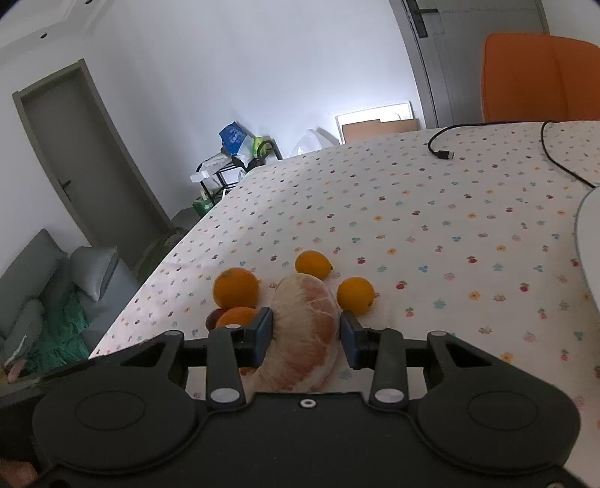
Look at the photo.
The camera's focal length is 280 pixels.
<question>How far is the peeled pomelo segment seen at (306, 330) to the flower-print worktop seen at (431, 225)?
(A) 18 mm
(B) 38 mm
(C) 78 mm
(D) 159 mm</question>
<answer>D</answer>
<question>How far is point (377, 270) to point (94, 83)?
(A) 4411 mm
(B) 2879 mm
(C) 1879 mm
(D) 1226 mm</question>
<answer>B</answer>
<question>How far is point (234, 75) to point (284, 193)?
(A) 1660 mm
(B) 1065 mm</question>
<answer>A</answer>
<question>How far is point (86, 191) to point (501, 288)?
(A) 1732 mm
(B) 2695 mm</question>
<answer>B</answer>
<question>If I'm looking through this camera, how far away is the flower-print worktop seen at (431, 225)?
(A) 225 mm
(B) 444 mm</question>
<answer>A</answer>
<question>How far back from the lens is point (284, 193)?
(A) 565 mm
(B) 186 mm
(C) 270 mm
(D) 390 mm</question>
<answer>D</answer>
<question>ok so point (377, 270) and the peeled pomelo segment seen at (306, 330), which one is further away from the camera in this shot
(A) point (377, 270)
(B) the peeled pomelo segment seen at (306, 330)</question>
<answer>A</answer>
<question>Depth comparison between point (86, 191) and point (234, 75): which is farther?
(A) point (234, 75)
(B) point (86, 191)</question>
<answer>B</answer>
